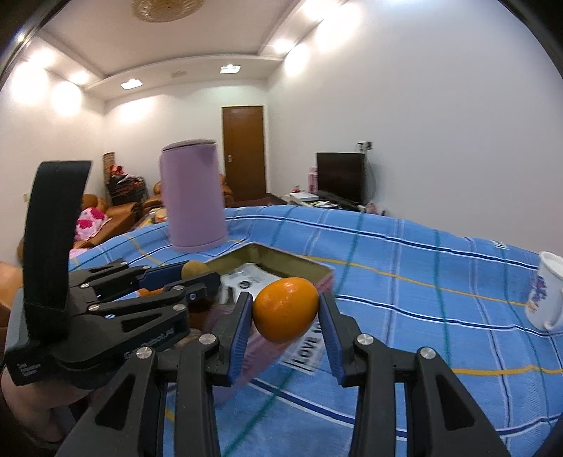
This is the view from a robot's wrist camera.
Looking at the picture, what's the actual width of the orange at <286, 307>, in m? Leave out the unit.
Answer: 0.04
